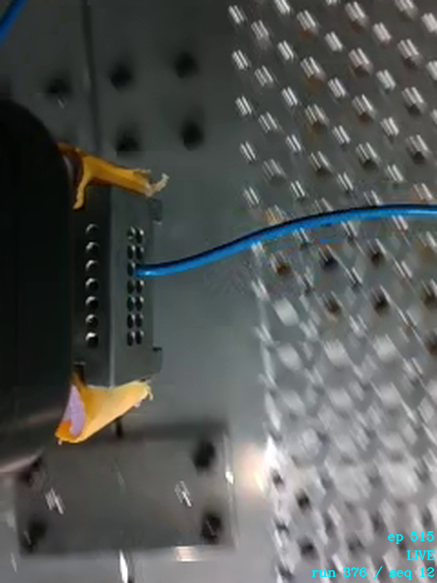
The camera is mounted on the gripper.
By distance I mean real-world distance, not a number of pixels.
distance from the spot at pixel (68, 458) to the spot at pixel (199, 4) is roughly 208 millimeters
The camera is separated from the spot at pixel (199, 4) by 238 millimeters.
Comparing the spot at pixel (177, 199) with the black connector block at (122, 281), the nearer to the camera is the black connector block at (122, 281).
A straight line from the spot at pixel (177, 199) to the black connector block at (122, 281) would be 136 millimeters long.
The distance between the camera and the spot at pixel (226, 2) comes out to 236 millimeters.
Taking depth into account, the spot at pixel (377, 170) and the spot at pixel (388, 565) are 163 millimeters apart.
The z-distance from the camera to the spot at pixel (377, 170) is 229 millimeters.
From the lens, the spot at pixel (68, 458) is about 245 millimeters away.
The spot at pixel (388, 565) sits 232 millimeters from the camera.
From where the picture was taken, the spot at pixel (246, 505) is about 238 millimeters away.
